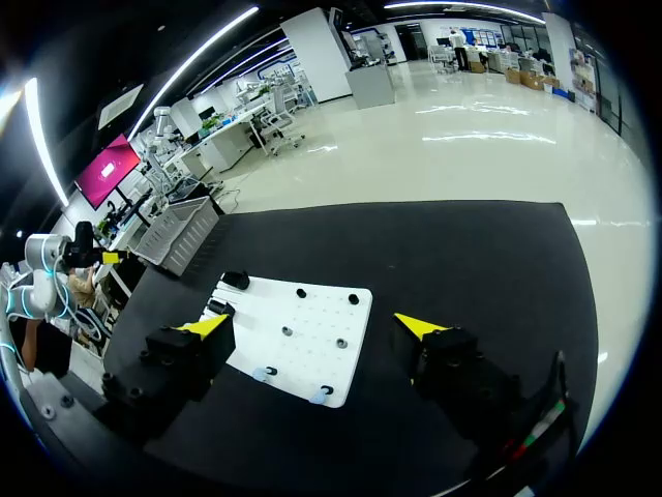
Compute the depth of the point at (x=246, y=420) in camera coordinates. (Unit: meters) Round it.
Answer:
0.2 m.
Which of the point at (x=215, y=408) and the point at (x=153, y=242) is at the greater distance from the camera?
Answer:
The point at (x=153, y=242).
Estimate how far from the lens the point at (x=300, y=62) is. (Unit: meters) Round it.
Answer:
3.8 m.
